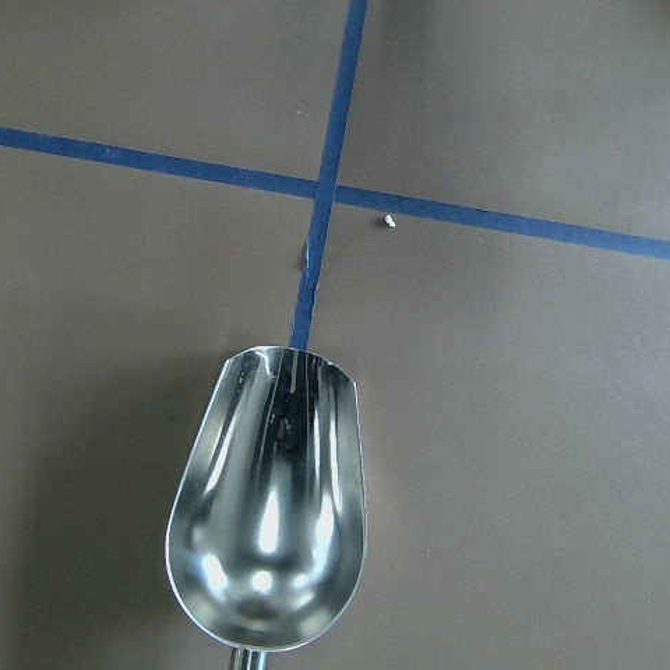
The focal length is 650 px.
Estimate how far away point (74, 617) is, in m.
0.351
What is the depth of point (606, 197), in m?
0.360
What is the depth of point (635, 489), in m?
0.356
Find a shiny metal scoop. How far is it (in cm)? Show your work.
Pixel: (267, 519)
Endpoints: (173, 507), (363, 507)
Size in pixels = 363 − 173 = 190 px
Actual size ≈ 9.7 cm
Depth = focal length × actual size / size in pixels = 650 × 9.7 / 190 = 33.2 cm
